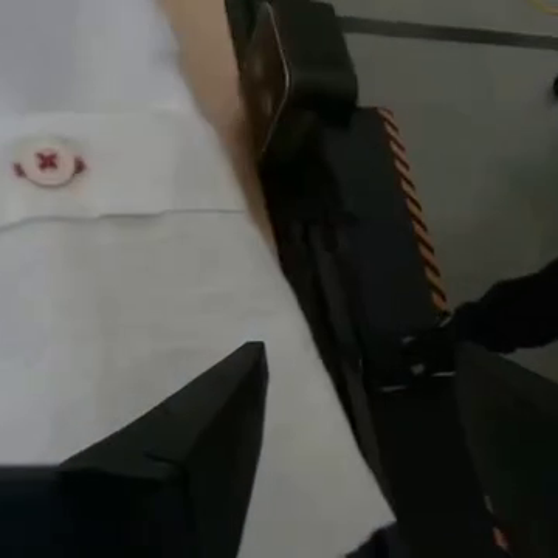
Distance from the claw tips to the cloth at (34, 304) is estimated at 11.3cm.
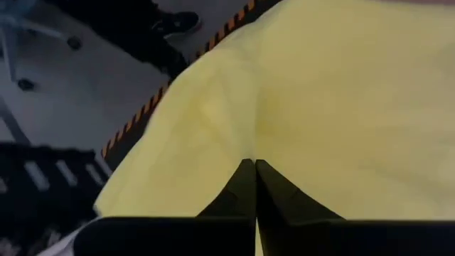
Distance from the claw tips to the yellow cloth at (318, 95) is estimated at 8.2cm.
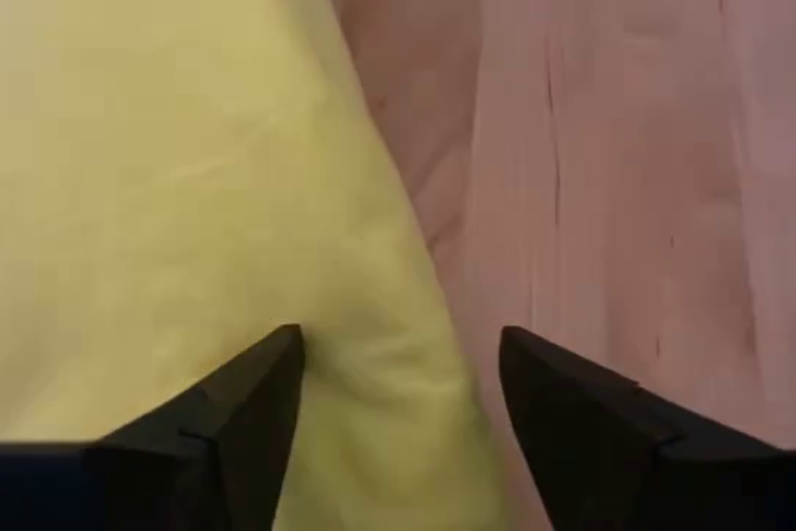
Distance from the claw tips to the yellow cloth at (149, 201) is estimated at 8.2cm.
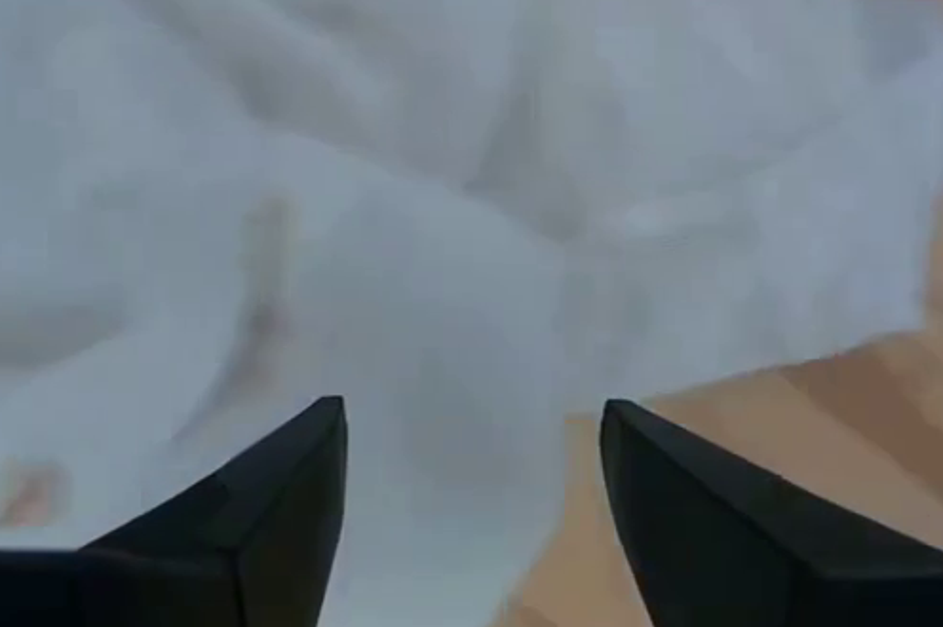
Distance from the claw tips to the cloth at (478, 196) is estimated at 10.3cm.
